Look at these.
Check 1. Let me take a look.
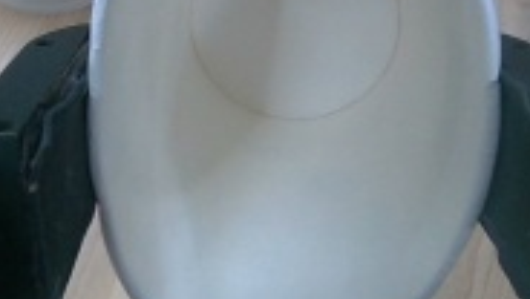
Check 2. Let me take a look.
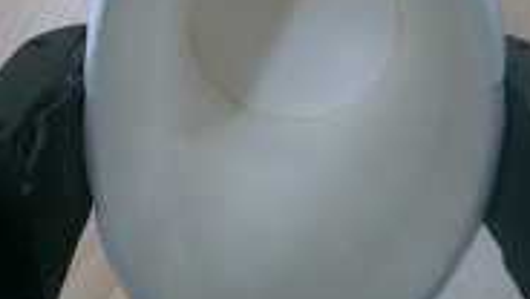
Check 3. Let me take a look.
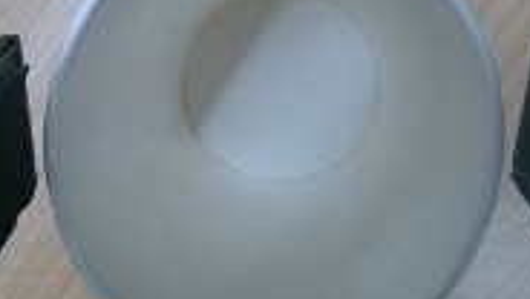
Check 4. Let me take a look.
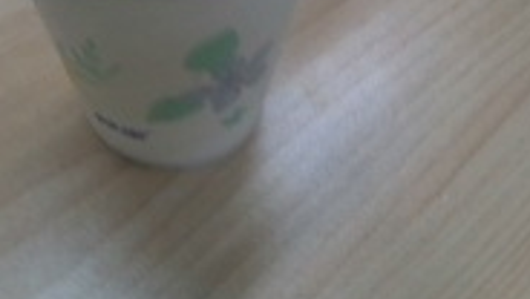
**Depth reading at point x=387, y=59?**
0.197 m

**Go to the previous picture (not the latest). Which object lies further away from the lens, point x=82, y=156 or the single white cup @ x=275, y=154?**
the single white cup @ x=275, y=154

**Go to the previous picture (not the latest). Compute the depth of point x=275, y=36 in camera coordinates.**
0.170 m

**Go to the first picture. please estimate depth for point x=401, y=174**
0.116 m

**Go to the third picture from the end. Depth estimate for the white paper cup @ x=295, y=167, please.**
0.146 m

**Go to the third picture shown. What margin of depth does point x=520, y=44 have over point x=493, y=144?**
0.080 m

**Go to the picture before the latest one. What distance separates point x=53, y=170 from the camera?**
0.087 m

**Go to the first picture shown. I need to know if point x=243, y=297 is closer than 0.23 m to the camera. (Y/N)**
Y

